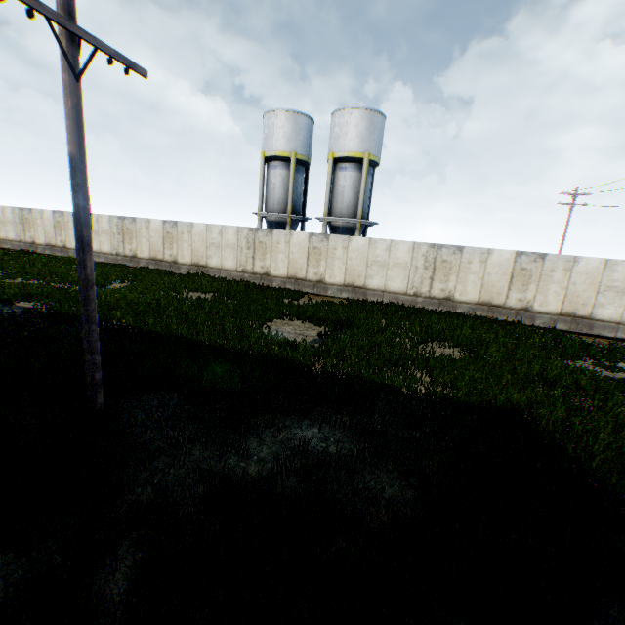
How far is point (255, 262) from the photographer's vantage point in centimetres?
2036

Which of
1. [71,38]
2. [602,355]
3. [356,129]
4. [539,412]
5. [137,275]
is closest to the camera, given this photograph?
[71,38]

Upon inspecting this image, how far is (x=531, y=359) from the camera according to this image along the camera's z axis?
33.7 ft

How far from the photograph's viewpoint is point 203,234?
21219 mm

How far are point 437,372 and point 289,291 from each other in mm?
11649

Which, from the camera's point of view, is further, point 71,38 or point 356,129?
point 356,129

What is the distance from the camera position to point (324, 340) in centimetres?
1112

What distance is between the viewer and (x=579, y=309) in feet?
50.0

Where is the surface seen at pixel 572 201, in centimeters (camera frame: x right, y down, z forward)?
(2314, -985, 2778)

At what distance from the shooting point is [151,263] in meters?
23.0

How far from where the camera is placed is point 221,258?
2112 centimetres

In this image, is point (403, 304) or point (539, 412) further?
point (403, 304)

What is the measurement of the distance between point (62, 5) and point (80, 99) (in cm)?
102

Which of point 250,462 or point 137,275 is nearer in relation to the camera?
point 250,462

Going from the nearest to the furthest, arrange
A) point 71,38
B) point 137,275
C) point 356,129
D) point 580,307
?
point 71,38, point 580,307, point 137,275, point 356,129

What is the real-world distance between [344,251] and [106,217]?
18.6 metres

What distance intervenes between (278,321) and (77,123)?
9321 mm

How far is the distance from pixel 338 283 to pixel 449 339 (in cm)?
839

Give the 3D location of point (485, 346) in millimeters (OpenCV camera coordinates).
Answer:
(6167, 1199, 11117)

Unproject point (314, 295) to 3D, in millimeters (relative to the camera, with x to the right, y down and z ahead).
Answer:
(154, -1078, 19703)

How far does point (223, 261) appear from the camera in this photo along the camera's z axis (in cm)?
2112

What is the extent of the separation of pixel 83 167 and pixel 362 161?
71.4 ft

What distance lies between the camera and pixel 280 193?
2536 cm
